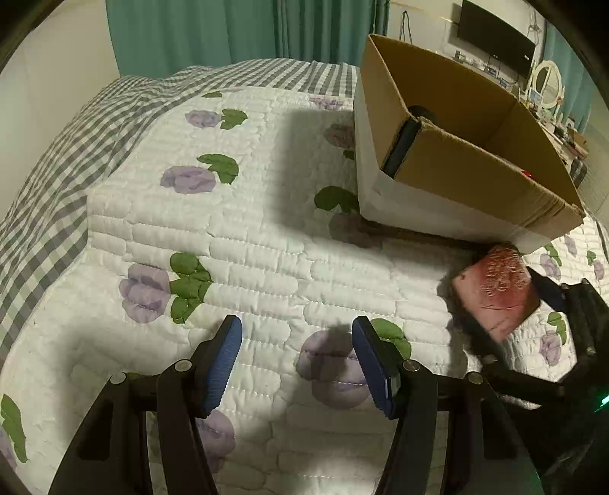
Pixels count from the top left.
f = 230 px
Between the point at (414, 158) and the point at (424, 108), the one lying at greater depth is the point at (424, 108).
The distance from the camera to the point at (245, 95) exceeds that to the point at (369, 140) by 108 millimeters.
The distance from the camera to the point at (432, 134) is 81 millimeters.
Of the quilt near (228, 243) and the point at (151, 426), the lower depth value goes to the point at (151, 426).
The straight-line distance between the point at (244, 356) and the quilt near (228, 243) is 72 millimeters.
